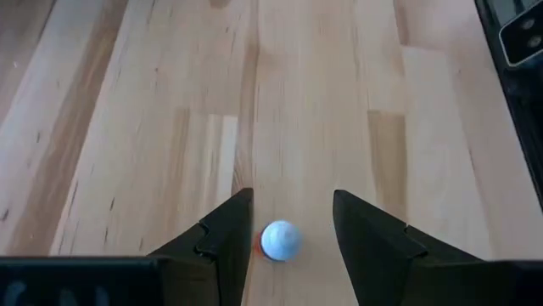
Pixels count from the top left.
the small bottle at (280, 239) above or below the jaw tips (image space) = below
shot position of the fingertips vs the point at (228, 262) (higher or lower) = higher
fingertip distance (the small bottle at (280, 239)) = 0.023 meters
